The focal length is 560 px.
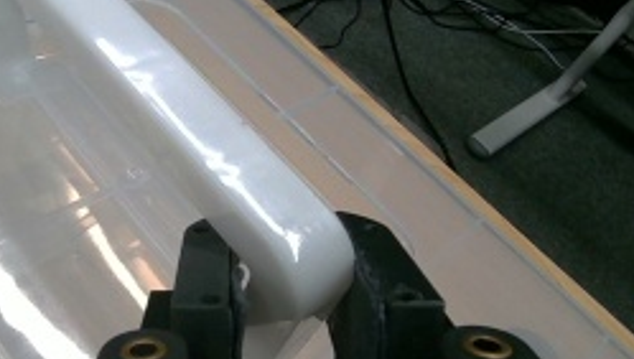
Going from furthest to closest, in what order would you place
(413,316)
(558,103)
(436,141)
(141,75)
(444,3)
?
(444,3), (558,103), (436,141), (141,75), (413,316)

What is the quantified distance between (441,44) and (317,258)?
65.84 inches

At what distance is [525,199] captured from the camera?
1420 mm

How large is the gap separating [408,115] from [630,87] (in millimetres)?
770

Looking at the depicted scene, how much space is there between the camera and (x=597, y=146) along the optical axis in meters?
1.61

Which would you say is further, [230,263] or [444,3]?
[444,3]

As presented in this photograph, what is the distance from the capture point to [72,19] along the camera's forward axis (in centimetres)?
10.3

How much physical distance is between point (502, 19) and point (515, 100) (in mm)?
336

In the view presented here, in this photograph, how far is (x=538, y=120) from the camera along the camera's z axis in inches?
61.42

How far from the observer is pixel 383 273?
0.273ft

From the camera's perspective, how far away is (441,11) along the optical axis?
1762mm

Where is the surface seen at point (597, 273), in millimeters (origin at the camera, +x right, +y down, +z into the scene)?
(631, 219, 1349)

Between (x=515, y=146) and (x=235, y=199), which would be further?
(x=515, y=146)

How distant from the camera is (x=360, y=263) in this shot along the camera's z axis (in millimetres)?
89

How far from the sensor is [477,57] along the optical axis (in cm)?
168.3

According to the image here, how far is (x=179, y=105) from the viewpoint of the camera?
9.5 cm

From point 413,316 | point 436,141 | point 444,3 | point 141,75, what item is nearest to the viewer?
point 413,316

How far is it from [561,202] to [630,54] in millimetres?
683

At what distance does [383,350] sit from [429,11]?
1775mm

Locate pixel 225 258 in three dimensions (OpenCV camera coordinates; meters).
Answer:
(-0.015, 0.013, 0.087)

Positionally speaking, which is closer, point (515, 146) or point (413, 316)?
point (413, 316)

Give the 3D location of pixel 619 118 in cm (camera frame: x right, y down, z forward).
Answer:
(84.1, -16.7, 170.5)

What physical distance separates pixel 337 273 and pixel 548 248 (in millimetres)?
1375
